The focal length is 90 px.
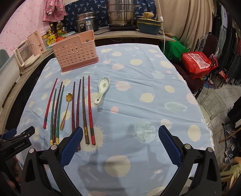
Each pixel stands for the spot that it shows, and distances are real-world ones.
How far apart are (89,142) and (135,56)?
1.274 feet

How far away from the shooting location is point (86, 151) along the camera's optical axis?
16.9cm

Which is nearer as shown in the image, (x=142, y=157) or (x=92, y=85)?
(x=142, y=157)

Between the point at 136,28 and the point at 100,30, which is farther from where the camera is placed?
the point at 100,30

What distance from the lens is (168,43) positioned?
0.72 metres

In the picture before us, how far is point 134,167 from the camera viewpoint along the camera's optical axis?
0.15 meters

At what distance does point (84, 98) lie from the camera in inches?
10.16

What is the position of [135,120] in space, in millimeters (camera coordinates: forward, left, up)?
(209, -33, -44)

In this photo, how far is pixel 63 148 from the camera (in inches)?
2.48

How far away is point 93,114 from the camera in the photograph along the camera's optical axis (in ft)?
0.73

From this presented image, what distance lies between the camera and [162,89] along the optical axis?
264mm

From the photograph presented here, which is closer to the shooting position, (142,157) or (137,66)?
(142,157)

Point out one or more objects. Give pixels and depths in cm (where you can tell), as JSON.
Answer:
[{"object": "back counter", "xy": [120, 33], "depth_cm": 64.4}, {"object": "holder", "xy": [75, 51], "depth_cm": 30.6}, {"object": "red bag", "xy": [198, 63]}, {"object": "chopsticks", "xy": [90, 108], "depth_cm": 23.2}]

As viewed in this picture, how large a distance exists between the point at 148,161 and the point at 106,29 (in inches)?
46.46

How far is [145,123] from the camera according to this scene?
0.668 ft

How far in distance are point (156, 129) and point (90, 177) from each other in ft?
0.58

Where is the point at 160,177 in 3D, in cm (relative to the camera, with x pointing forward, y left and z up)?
(12.7, -7.9, -15.2)

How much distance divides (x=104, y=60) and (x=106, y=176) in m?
0.41
